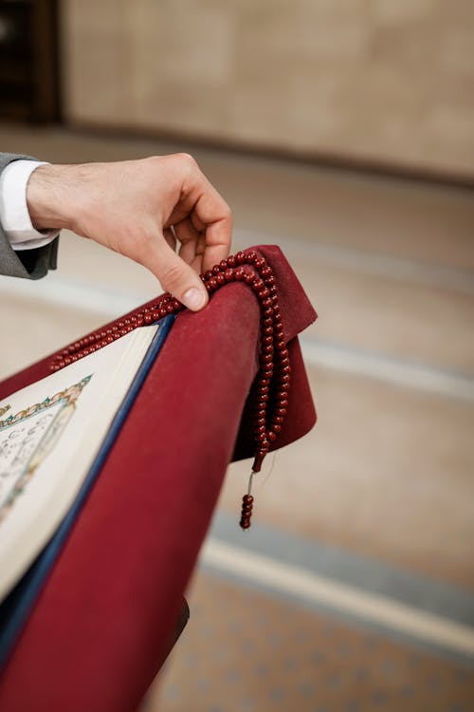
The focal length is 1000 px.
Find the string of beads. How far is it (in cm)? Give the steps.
Position in the image: (269, 348)
Endpoints: (155, 301), (286, 392)
Size in the image = √((286 - 155)² + (392 - 301)²) = 160 px
Physical size ≈ 12.5 cm
Distance = focal length · physical size / size in the image = 1000 · 12.5 / 160 = 78.1 cm
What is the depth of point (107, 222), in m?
0.809
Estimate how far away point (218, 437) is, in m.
0.634
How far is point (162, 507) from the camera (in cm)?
59.6
